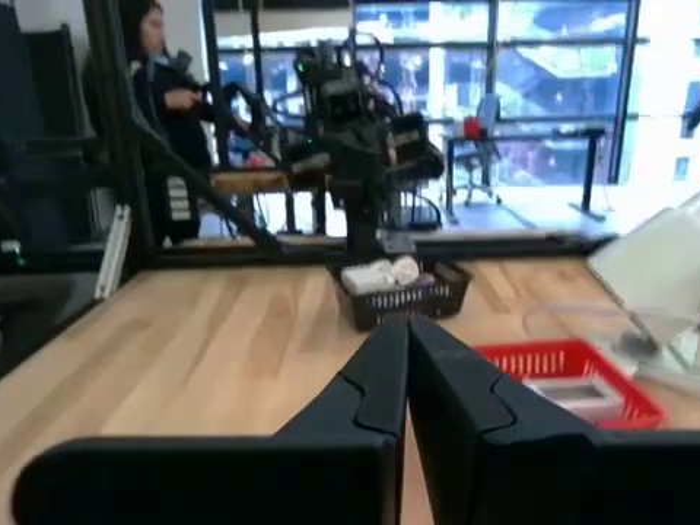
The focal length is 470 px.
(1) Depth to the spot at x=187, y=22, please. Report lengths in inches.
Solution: From the viewpoint of this photo, the spot at x=187, y=22 is 131.4 in away.
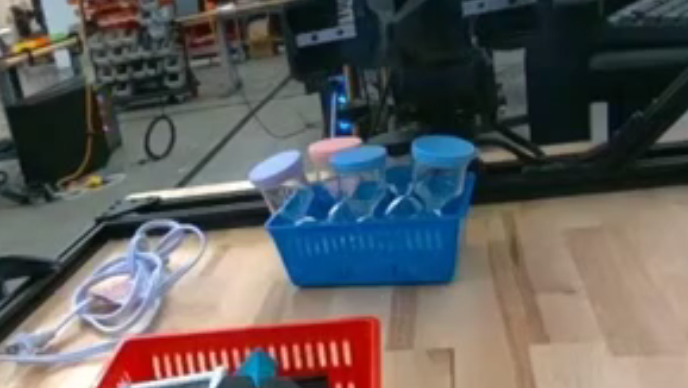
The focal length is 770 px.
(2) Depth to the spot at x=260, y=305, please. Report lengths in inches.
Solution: From the viewpoint of this photo, the spot at x=260, y=305 is 23.9 in away.
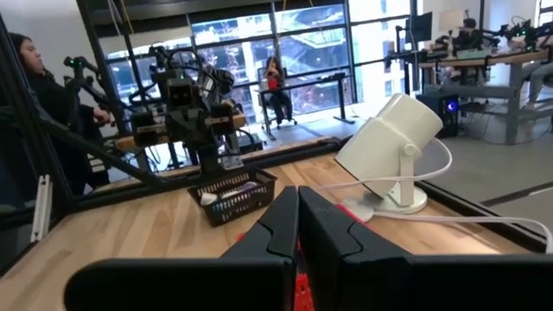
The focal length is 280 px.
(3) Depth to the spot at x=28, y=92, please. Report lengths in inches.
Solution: From the viewpoint of this photo, the spot at x=28, y=92 is 23.6 in away.
